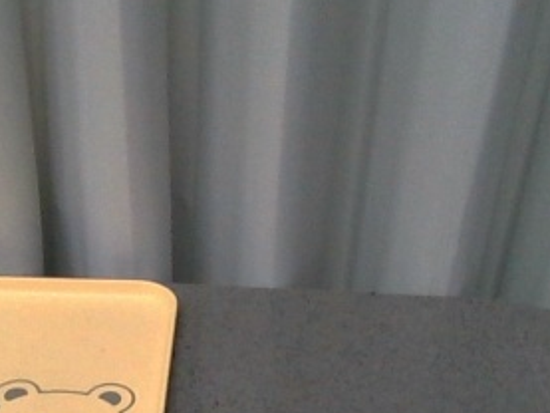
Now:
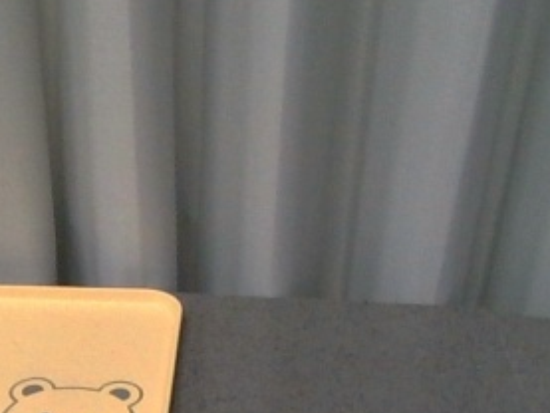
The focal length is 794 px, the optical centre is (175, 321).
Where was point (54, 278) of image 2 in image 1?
[40, 268]
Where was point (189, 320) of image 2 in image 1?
[185, 314]
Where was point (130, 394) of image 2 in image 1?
[121, 398]
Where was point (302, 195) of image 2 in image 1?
[306, 180]
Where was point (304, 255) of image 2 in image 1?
[308, 243]
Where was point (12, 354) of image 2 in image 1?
out of view
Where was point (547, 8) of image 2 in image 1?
out of view
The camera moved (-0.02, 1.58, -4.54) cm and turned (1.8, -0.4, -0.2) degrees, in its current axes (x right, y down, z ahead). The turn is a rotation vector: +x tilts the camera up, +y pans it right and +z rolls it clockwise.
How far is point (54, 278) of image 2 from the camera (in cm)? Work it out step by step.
Match in image 1: (40, 268)
Lens distortion: small
Corrected for the turn = (40, 268) rotated by (-1.8, 0.4, 0.2) degrees = (46, 293)
Parallax in y = 293 - 278 = 15 px
Pixels from centre = 293 - 321 = -28 px
Depth = (focal length × move down - pixels from centre × move ahead) / parallax = (794 × 1.58 - (-28) × (-4.54)) / 15 = (1254.52 - 127.12) / 15 = 1127.4 / 15 = 75.2 cm
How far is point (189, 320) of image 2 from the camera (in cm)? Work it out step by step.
Match in image 1: (185, 314)
Lens distortion: small
Corrected for the turn = (185, 314) rotated by (-1.8, 0.4, 0.2) degrees = (191, 339)
Parallax in y = 339 - 320 = 19 px
Pixels from centre = 339 - 321 = 18 px
Depth = (focal length × move down - pixels from centre × move ahead) / parallax = (794 × 1.58 - 18 × (-4.54)) / 19 = (1254.52 - (-81.72)) / 19 = 1336.24 / 19 = 70.3 cm
